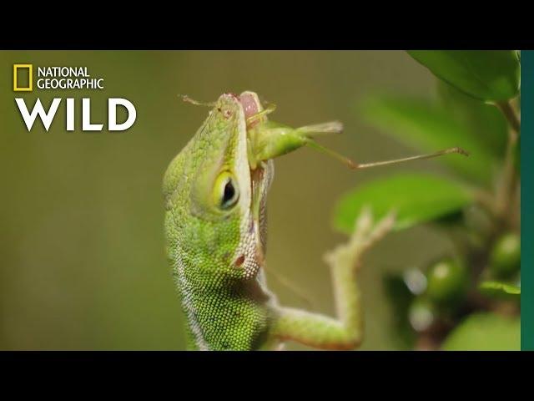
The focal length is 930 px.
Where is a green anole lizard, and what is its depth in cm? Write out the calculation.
Location: (238, 235)
Endpoints: (213, 104), (280, 345)
Span in the image = √((280 − 213)² + (345 − 104)²) = 250 px
Physical span ≈ 2.6 cm
Distance from the camera = focal length × physical span / span in the image = 930 × 2.6 / 250 = 9.7 cm
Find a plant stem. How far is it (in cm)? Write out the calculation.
Location: (509, 163)
Endpoints: (505, 221), (509, 102)
Span in the image = √((509 − 505)² + (221 − 102)²) = 119 px
Physical span ≈ 1.2 cm
Distance from the camera = focal length × physical span / span in the image = 930 × 1.2 / 119 = 9.4 cm
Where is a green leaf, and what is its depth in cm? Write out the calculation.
Location: (402, 200)
Endpoints: (335, 208), (471, 191)
Span in the image = √((471 − 335)² + (208 − 191)²) = 137 px
Physical span ≈ 1.4 cm
Distance from the camera = focal length × physical span / span in the image = 930 × 1.4 / 137 = 9.5 cm
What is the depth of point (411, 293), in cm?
9.6
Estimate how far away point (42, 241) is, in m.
0.14
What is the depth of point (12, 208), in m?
0.14
